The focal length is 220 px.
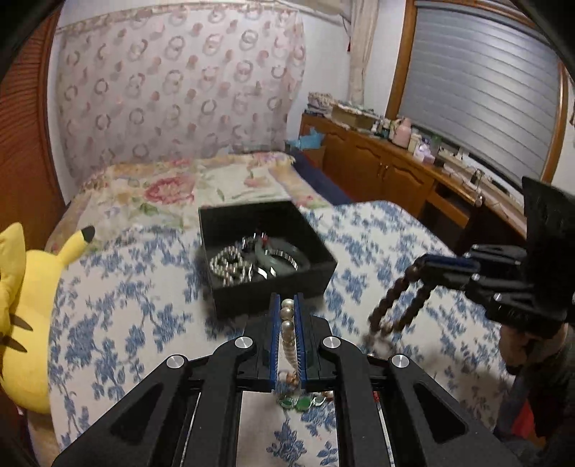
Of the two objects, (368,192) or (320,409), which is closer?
(320,409)

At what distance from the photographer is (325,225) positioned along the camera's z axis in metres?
0.371

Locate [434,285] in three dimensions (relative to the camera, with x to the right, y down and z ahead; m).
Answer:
(0.122, 0.034, 0.152)

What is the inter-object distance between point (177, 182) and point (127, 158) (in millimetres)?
1062

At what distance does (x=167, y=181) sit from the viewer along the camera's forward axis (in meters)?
0.990

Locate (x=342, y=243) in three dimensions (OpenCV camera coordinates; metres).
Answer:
(0.087, -0.002, 0.342)

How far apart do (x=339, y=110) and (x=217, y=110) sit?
1061mm

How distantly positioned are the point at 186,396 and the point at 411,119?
2.139 m

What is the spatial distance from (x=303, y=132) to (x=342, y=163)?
0.675 m

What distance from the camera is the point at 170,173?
3.457ft

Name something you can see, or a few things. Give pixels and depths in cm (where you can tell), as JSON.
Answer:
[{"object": "floral quilt", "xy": [216, 183], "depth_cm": 102.5}, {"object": "yellow plush toy", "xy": [29, 287]}, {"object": "pale bangle", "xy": [284, 257]}, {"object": "pearl necklace", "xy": [289, 334]}, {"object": "brown wooden bead string", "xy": [395, 309]}, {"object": "wooden dresser", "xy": [395, 162], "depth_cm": 129.7}]

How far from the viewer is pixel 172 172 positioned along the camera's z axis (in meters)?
1.064

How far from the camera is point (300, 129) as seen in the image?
6.897 feet

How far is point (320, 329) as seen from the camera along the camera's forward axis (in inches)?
3.59

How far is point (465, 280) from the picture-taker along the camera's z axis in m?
0.128

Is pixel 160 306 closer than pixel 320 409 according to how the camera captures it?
No

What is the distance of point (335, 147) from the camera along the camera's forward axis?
1.756m

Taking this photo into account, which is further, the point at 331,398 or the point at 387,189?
the point at 387,189
